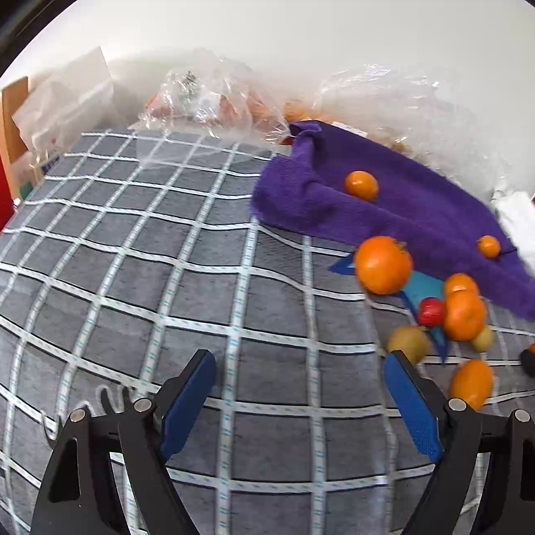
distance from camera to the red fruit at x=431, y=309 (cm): 17
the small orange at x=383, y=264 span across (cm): 4
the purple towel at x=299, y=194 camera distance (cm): 17
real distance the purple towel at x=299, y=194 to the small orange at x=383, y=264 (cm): 8
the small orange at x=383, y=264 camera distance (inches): 6
